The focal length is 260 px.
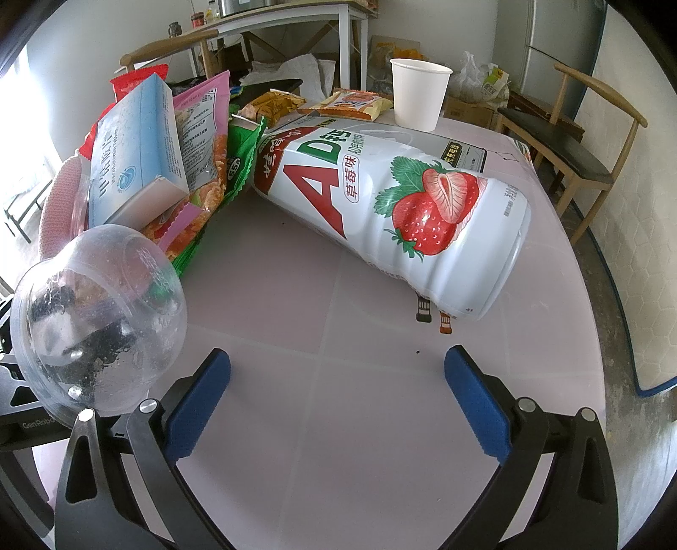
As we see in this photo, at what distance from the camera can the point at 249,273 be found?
0.483 ft

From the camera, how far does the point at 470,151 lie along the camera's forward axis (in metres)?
0.170

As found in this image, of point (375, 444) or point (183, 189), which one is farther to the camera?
point (183, 189)

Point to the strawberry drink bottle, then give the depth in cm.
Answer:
(394, 202), 9.6 cm

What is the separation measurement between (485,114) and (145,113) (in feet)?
5.192

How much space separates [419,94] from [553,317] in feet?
0.841

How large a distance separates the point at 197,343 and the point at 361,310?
0.291ft

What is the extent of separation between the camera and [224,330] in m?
0.126

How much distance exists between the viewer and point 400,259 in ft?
0.334

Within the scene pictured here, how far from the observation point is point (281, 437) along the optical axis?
9.6cm

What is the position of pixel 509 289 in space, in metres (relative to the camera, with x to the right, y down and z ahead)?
(0.106, 0.005, 0.133)

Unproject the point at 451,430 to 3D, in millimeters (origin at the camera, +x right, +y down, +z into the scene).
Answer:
(51, 66, 93)

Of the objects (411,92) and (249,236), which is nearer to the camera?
(249,236)

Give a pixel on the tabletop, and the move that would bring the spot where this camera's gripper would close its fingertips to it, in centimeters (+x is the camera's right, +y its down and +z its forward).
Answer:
[339,295], offset (0.1, -2.8, 0.7)

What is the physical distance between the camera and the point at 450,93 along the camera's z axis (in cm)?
106.8

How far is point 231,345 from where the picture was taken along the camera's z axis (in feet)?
0.398

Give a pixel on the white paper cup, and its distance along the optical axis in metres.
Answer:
[419, 92], 0.221 metres

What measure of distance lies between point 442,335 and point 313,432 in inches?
3.02

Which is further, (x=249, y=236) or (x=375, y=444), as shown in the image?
(x=249, y=236)

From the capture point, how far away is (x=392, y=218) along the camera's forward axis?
0.097m
